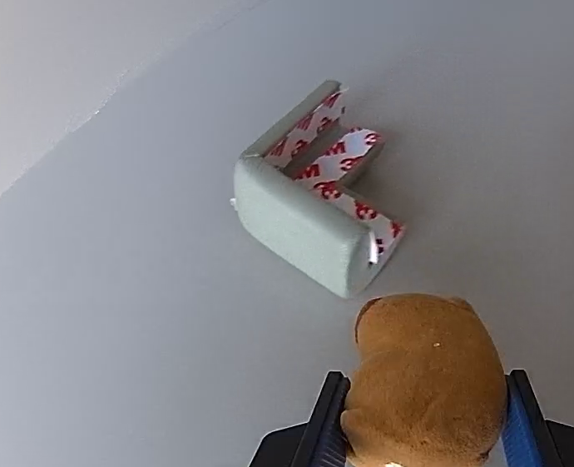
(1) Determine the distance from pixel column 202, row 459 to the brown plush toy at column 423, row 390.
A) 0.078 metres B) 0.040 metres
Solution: A)
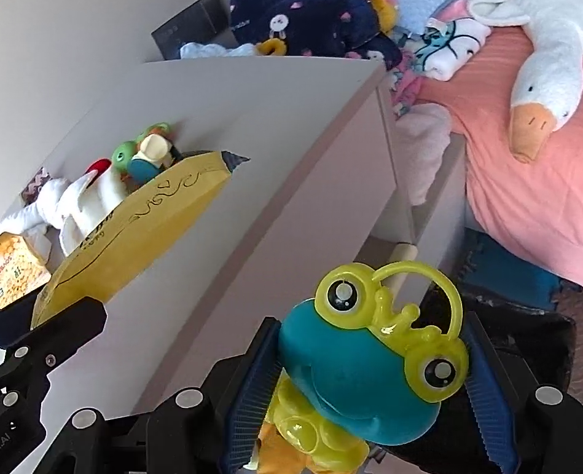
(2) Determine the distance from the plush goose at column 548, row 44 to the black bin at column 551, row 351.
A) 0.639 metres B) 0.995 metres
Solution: A)
